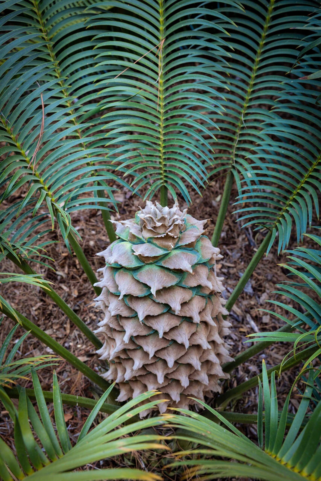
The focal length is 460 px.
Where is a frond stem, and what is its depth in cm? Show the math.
Position in the image: (59, 303)
Edge pixels: (9, 252), (101, 346)
Span in the image = √((101 - 9)² + (346 - 252)²) = 132 px
Real span ≈ 22.9 cm
Distance from the camera = focal length × real span / span in the image = 460 × 22.9 / 132 = 79.8 cm
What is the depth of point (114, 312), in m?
0.680
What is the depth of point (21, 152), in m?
0.798
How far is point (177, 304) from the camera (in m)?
0.661
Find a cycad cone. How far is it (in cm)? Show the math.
Position in the image: (163, 308)
Edge pixels: (156, 204), (170, 405)
Span in the image = √((170 - 156)² + (405 - 204)²) = 201 px
Real span ≈ 30.3 cm
Distance from the camera = focal length × real span / span in the image = 460 × 30.3 / 201 = 69.3 cm
